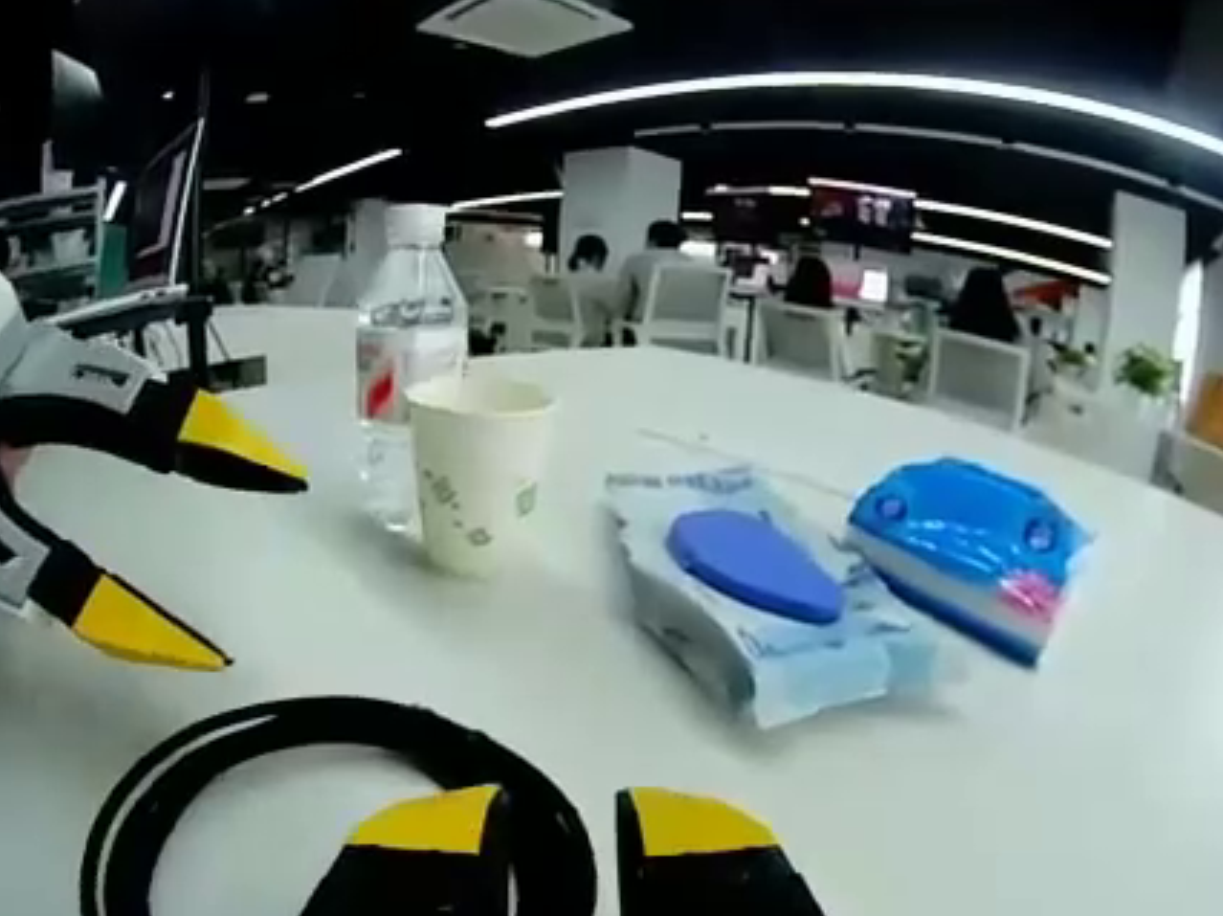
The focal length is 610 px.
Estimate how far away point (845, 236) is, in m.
2.718
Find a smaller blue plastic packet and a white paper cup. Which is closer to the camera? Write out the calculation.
Smaller blue plastic packet: at (773, 670), depth ≈ 18.7 cm
White paper cup: at (480, 423), depth ≈ 25.3 cm
Compare the depths: 18.7 < 25.3
Closer to the camera: smaller blue plastic packet
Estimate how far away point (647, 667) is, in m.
0.240
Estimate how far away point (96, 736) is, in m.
0.170
